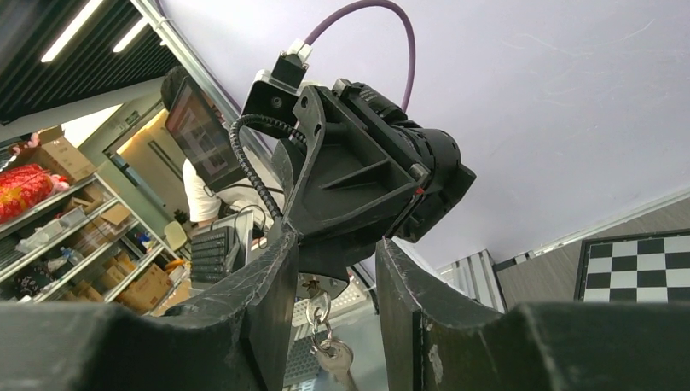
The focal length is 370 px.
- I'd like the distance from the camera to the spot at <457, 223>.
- 2.8 ft
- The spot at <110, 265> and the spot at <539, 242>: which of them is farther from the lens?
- the spot at <110, 265>
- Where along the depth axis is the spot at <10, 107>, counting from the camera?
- 11.0 ft
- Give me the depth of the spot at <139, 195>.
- 16.9 ft
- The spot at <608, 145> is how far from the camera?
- 2.4 ft
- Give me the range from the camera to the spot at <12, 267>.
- 9.4 ft
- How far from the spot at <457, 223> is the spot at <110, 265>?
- 12.6 ft
